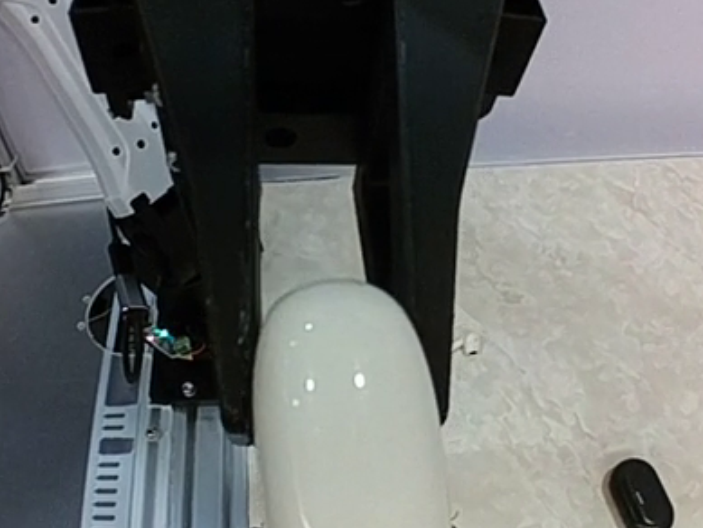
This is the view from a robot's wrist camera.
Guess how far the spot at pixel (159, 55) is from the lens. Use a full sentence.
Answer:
The distance between the camera and the spot at pixel (159, 55) comes out to 0.089 m.
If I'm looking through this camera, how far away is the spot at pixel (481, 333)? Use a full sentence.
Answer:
The spot at pixel (481, 333) lies at roughly 0.519 m from the camera.
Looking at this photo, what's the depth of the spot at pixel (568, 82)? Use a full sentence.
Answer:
Relative to the camera, the spot at pixel (568, 82) sits at a depth of 0.638 m.
